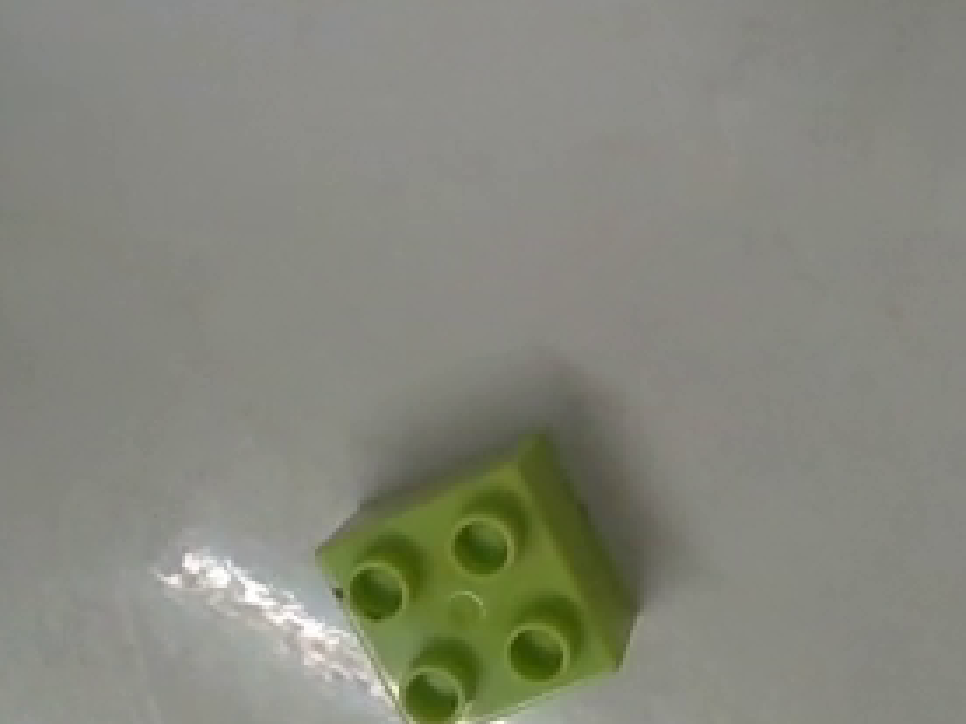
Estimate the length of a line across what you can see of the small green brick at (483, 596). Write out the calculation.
Real size ≈ 3.1 cm
Opposite edges: (429, 488), (534, 698)
Size in pixels = √((534 − 429)² + (698 − 488)²) = 235 px
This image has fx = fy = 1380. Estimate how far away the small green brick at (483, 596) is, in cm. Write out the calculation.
Distance from the camera = focal length × real size ÷ size in pixels = 1380 × 3.1 ÷ 235 = 18.2 cm
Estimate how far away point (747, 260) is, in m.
0.185
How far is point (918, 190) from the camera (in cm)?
17.9
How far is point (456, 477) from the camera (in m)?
0.189
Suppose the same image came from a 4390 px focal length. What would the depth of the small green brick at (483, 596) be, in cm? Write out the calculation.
Distance from the camera = focal length × real size ÷ size in pixels = 4390 × 3.1 ÷ 235 = 57.9 cm
